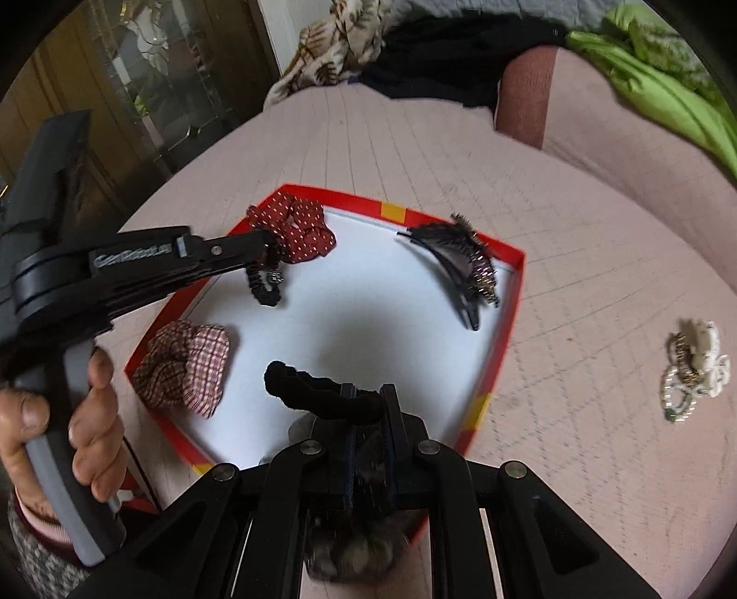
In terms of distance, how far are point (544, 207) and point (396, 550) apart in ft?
1.19

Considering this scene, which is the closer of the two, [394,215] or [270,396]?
[270,396]

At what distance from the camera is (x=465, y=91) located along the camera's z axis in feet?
1.34

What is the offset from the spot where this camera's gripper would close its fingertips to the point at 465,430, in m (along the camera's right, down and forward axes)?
(0.062, 0.033, 0.029)

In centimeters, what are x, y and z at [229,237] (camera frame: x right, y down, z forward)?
(-7.7, -4.6, 14.4)

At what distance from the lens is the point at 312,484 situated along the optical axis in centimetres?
6.9

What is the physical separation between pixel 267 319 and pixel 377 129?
363 millimetres

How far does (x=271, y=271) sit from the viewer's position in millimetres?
197

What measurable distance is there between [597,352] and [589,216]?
0.645ft

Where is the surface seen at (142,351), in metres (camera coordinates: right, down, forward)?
(-0.206, 0.031, 0.203)

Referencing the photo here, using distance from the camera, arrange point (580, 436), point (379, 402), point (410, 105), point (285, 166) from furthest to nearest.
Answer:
1. point (410, 105)
2. point (285, 166)
3. point (580, 436)
4. point (379, 402)

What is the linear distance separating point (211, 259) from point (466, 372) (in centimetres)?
17.6

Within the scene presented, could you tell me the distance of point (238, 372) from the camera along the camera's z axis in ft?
0.67

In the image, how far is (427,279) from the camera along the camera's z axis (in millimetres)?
229

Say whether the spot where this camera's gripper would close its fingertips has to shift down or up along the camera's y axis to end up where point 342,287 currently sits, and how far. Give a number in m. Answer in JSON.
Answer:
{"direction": "up", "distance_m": 0.062}

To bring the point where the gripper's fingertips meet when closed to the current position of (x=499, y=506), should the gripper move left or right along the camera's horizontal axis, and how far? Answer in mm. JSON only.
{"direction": "right", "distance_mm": 37}

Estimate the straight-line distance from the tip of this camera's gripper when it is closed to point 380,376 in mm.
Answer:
65

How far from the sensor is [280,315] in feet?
0.74

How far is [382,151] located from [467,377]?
1.081 ft

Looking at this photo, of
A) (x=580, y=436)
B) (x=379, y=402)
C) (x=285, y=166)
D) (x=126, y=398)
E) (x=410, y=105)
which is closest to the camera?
(x=379, y=402)

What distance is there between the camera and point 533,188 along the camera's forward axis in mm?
291

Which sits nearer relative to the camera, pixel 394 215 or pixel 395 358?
pixel 395 358

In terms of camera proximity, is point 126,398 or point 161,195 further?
point 161,195

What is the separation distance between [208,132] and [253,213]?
0.86 metres

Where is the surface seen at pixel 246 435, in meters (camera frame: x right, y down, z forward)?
(-0.084, 0.084, 0.179)

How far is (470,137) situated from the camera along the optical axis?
369 millimetres

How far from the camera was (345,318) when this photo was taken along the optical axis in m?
0.22
